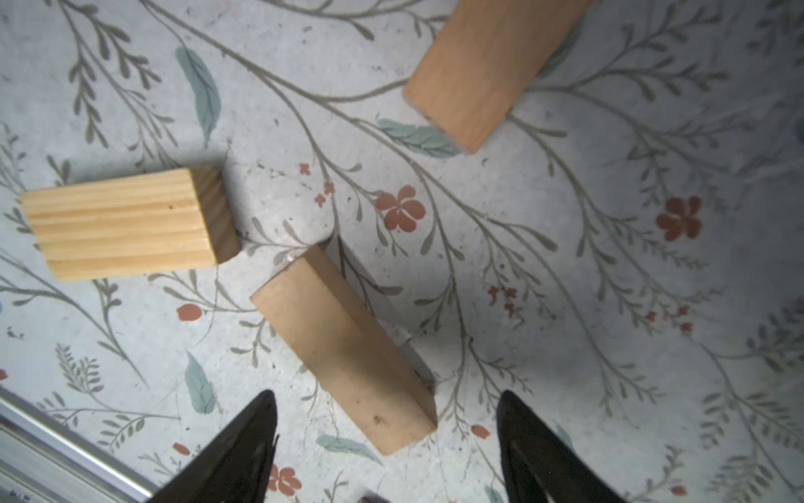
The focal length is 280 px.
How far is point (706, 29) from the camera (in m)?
0.07
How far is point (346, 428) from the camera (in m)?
0.12
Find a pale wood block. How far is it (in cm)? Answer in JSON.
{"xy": [308, 302], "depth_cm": 9.1}
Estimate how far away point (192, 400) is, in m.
0.12
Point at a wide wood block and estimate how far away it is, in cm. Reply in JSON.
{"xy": [498, 39], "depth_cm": 6.7}
